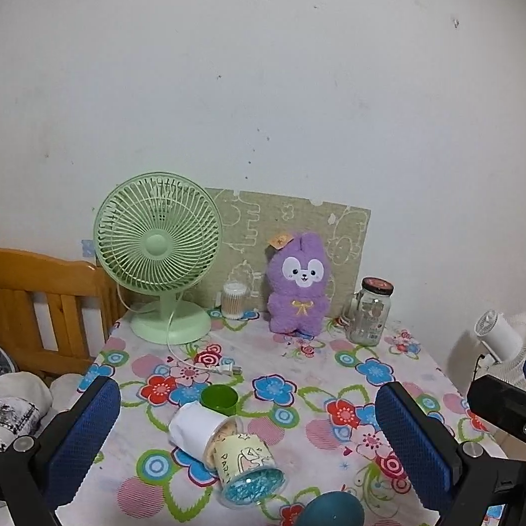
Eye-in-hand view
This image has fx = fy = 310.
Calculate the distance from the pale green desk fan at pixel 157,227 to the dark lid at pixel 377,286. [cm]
Roughly 44.8 centimetres.
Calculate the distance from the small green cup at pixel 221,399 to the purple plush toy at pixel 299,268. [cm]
Roughly 34.4 centimetres.
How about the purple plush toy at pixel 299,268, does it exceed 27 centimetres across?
no
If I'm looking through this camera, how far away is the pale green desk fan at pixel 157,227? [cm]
Its depth is about 46.0 centimetres.
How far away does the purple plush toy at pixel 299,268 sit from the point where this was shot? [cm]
It's 65.0 centimetres away.
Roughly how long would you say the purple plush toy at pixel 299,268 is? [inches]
That's around 8.2 inches.
